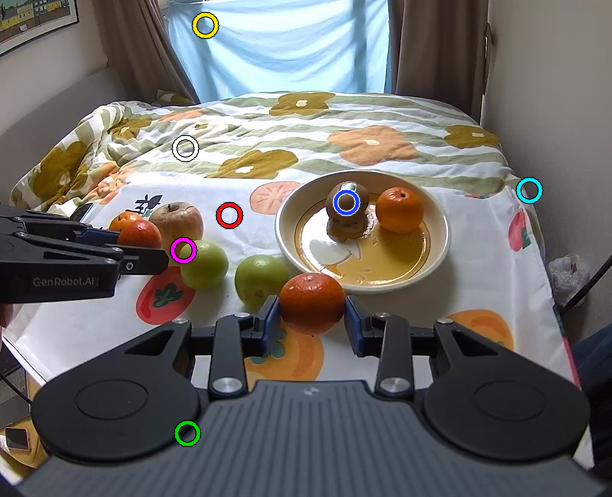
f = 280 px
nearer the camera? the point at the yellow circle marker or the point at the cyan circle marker the point at the cyan circle marker
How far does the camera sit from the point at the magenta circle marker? around 0.280 m
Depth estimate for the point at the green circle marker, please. around 0.040 m
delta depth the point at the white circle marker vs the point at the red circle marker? around 0.598 m
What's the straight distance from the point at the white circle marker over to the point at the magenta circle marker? around 0.858 m
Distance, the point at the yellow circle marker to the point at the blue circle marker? around 1.653 m
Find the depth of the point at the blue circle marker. around 0.328 m
